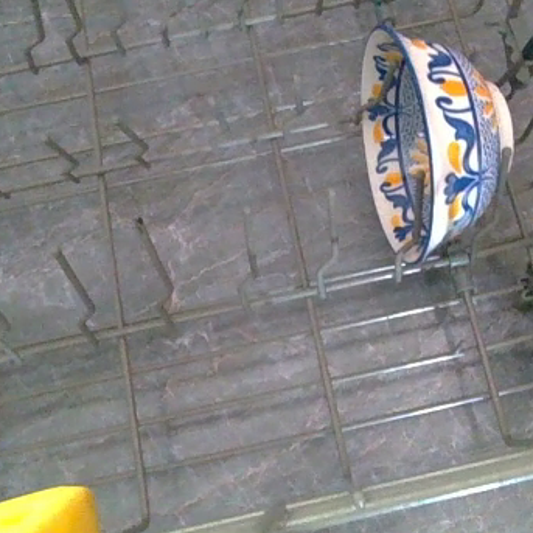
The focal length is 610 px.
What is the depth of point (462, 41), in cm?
42.8
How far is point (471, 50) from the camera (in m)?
0.431
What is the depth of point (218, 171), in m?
0.409
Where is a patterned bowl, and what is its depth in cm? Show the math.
Position in the image: (437, 128)
Edge pixels: (433, 44), (445, 239)
Size in pixels = sqrt((445 - 433)**2 + (239 - 44)**2) = 195 px
Physical size ~ 9.0 cm
Depth = focal length * physical size / size in pixels = 610 * 9.0 / 195 = 28.2 cm
